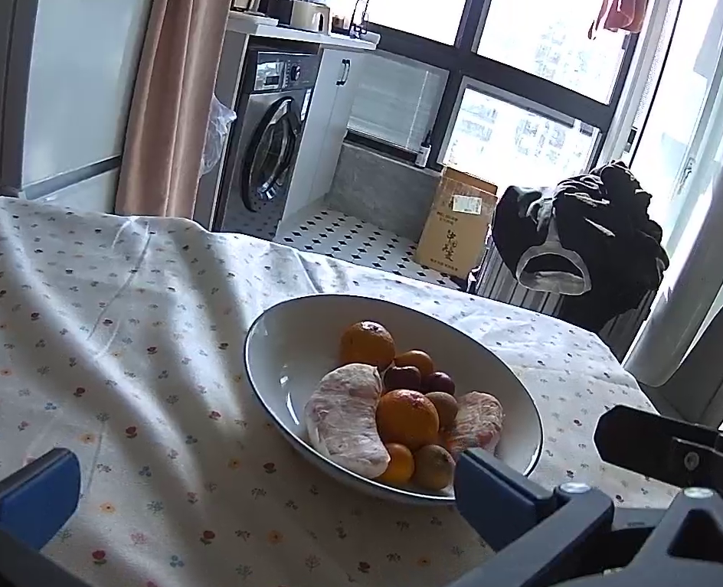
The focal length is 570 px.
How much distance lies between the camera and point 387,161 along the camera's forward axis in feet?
9.30

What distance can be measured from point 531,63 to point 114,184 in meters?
2.18

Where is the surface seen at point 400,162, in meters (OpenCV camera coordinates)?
(0.208, -0.655, 2.816)

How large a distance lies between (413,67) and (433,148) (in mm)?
429

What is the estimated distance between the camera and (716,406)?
110.5 centimetres

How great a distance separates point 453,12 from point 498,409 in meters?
2.71

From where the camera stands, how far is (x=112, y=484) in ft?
0.86

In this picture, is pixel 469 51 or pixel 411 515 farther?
pixel 469 51

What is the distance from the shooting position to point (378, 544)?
0.943 feet

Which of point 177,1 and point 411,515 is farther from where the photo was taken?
point 177,1

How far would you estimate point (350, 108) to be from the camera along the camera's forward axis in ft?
8.95

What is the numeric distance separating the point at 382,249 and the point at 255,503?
2432 millimetres

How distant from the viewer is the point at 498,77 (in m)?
2.64

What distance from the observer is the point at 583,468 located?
0.40 metres

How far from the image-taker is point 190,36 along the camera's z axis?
1.14 m

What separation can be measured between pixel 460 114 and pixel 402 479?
8.981ft

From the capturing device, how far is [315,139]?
7.944 feet

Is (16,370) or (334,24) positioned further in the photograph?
(334,24)

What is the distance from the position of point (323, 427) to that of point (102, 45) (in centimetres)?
97.0

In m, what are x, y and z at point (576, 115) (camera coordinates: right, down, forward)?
(1.087, -0.876, 2.596)

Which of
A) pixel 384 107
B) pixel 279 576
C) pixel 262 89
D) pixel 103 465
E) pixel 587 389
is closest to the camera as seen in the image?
pixel 279 576

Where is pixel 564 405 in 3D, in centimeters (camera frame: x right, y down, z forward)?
(18.1, 9.5, 47.4)

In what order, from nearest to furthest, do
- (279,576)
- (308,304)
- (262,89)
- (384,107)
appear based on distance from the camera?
1. (279,576)
2. (308,304)
3. (262,89)
4. (384,107)
